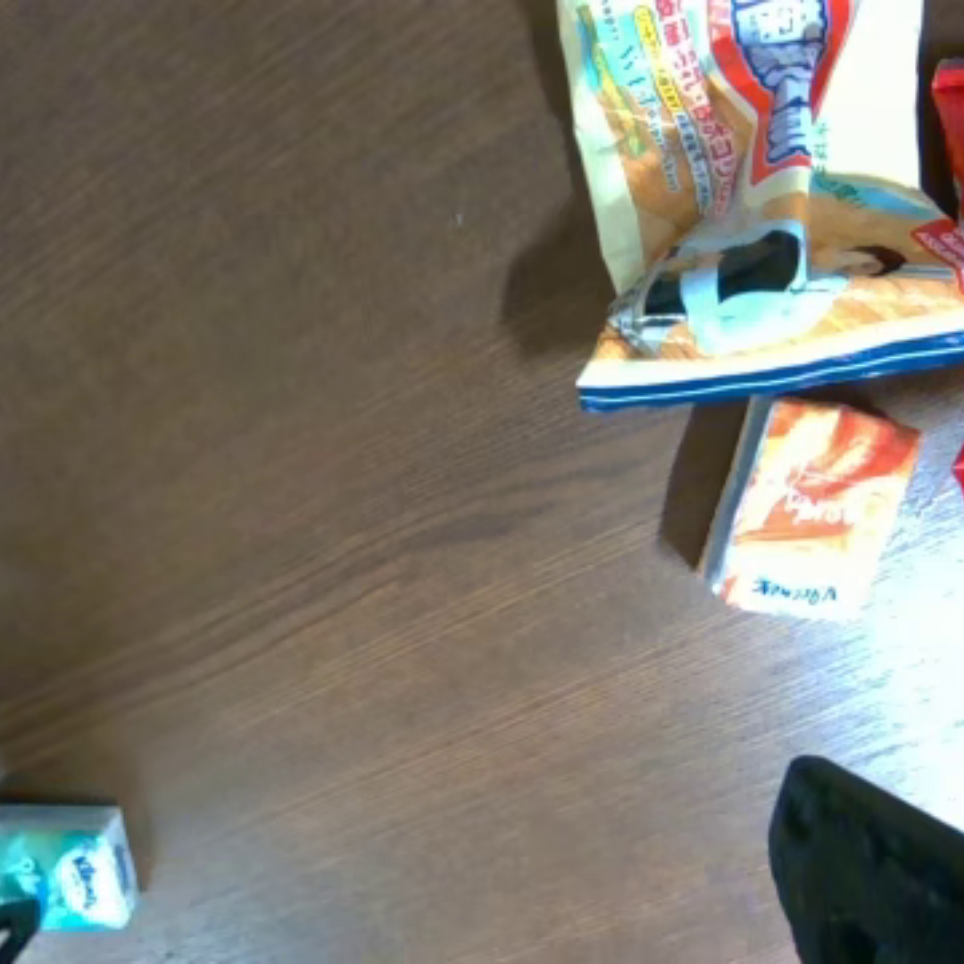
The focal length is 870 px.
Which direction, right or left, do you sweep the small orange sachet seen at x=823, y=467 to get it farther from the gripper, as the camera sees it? right
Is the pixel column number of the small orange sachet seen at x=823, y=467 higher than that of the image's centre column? yes
